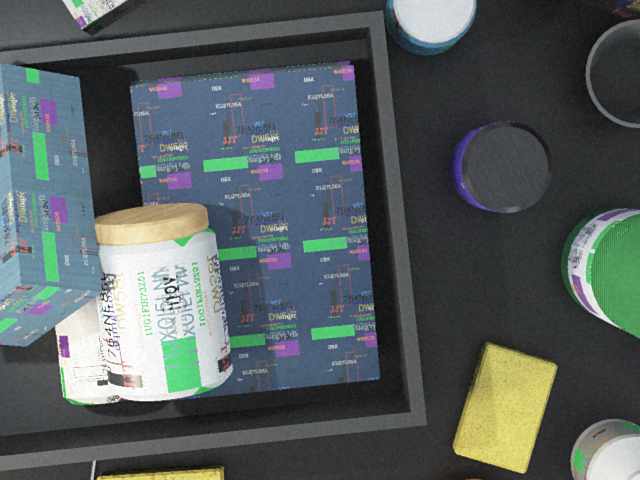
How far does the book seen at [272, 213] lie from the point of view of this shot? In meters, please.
1.33 metres
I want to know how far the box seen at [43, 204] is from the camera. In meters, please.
1.25 metres
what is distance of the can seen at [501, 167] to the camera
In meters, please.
1.30 metres
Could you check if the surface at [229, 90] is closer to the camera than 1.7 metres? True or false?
True
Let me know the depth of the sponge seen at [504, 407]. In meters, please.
1.40 metres
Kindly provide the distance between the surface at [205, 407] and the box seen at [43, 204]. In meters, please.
0.26 metres
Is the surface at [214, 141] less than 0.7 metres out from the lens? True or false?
False
